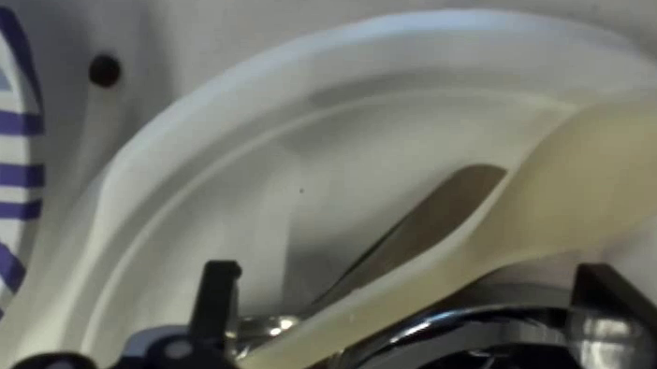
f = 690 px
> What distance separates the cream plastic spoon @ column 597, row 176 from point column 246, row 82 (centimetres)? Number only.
8.7
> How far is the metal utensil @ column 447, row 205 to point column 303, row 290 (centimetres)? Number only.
4.3
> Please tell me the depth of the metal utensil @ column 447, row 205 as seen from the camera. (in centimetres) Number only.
17.3
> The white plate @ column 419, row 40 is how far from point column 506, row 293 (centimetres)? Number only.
6.8
